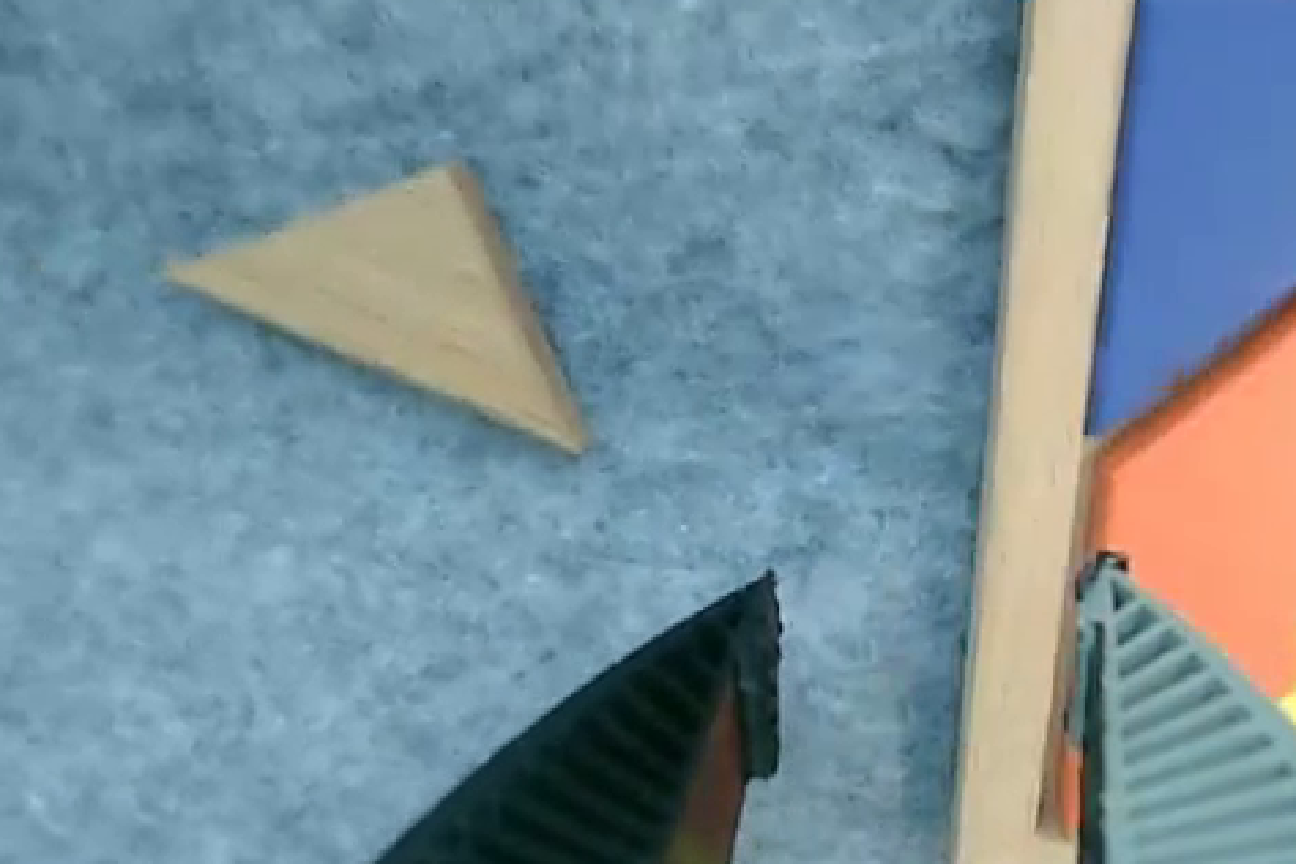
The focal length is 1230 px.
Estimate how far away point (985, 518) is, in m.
0.14
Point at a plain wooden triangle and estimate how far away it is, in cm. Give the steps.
Location: (397, 299)
Opposite edges: (372, 367), (458, 166)
Size in the image = √((458 − 372)² + (367 − 166)²) = 219 px
Real size ≈ 2.4 cm
Distance from the camera = focal length × real size / size in the image = 1230 × 2.4 / 219 = 13.5 cm
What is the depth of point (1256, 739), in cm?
9.9
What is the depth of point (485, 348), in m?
0.13
